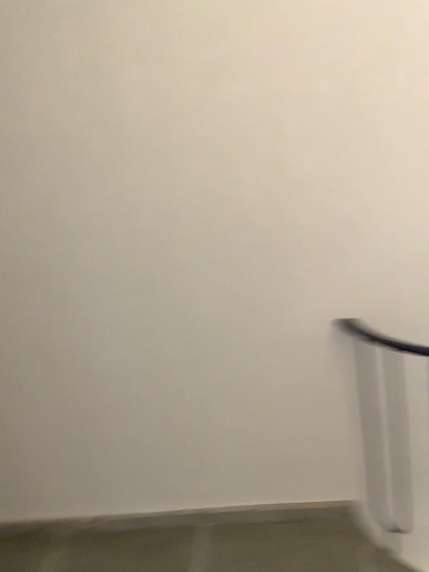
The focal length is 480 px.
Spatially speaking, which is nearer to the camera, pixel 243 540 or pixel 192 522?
pixel 243 540

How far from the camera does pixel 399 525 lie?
2115mm

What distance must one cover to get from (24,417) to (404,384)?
1685 millimetres

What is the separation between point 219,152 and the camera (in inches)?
71.4

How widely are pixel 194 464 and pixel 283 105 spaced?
1.58 metres

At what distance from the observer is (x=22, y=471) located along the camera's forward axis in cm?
227

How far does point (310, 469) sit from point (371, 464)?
261 mm

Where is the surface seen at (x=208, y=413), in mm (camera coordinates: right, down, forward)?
(-25, 588, 2098)

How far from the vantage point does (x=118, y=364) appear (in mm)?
2076

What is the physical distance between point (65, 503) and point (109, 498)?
0.73ft

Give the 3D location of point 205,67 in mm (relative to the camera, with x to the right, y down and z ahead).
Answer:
(-29, -775, 1738)

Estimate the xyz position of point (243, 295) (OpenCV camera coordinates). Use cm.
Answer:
(12, 6, 195)

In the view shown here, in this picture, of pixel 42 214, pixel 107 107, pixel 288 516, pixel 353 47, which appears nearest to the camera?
pixel 353 47

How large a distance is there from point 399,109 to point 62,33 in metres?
1.26

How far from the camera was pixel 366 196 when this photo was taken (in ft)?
5.92

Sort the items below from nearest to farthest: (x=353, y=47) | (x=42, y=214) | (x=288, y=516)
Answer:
(x=353, y=47)
(x=42, y=214)
(x=288, y=516)

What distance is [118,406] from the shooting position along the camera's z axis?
6.99ft

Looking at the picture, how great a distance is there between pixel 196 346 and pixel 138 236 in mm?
519

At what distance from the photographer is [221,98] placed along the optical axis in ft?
5.78

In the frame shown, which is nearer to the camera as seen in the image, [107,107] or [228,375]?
[107,107]

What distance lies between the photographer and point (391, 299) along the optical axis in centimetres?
189

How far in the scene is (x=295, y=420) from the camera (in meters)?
2.06
